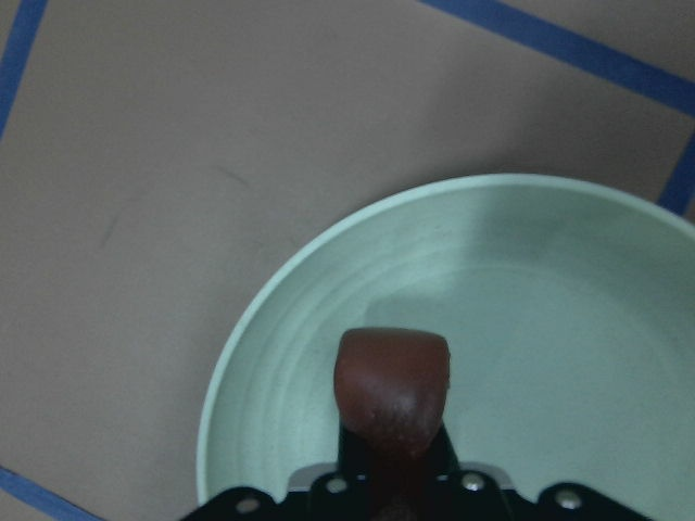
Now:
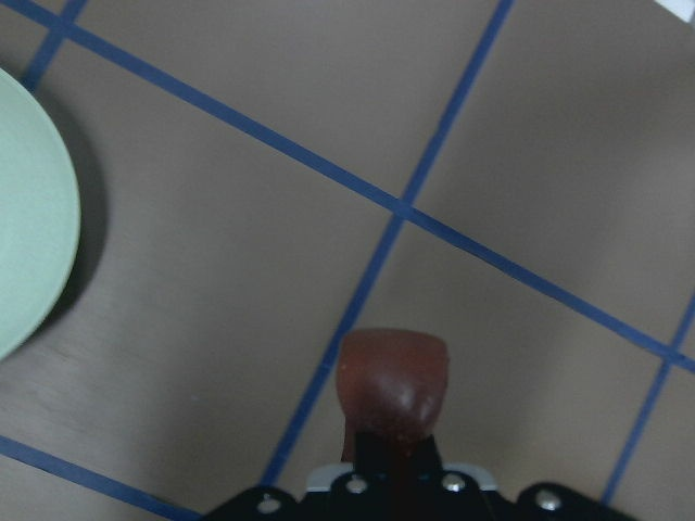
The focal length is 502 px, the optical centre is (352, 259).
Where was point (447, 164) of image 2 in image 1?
out of view
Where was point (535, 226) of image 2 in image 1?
out of view
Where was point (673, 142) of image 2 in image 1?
out of view
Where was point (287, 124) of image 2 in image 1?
out of view
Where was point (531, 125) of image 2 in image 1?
out of view
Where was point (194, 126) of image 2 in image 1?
out of view
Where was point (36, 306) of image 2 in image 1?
out of view
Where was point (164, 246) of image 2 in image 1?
out of view
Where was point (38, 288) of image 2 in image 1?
out of view
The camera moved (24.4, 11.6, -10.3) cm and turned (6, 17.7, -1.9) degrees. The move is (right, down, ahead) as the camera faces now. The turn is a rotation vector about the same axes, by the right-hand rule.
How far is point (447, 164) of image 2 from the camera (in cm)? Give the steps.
In image 1: out of view, so can't triangulate
Estimated depth ~ 35.1 cm
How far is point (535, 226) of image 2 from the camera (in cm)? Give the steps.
In image 1: out of view, so can't triangulate
Estimated depth ~ 36.4 cm
